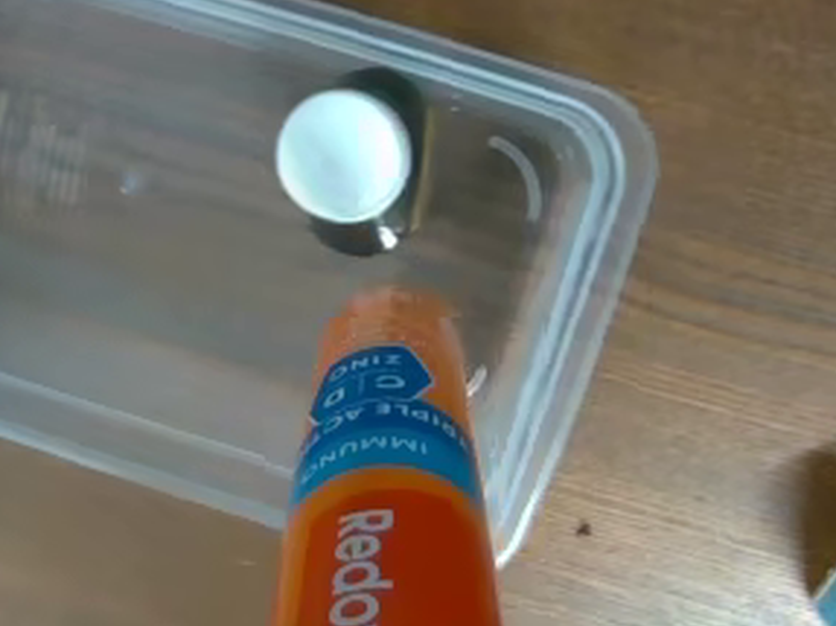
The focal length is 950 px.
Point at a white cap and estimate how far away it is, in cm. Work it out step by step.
Location: (342, 147)
Edges: (278, 155), (412, 155)
Span in the image = 412 - 278 = 134 px
Actual span ≈ 3.1 cm
Distance = focal length × actual span / span in the image = 950 × 3.1 / 134 = 22.0 cm
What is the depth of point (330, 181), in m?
0.219
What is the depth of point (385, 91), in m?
0.260
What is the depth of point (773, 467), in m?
0.335
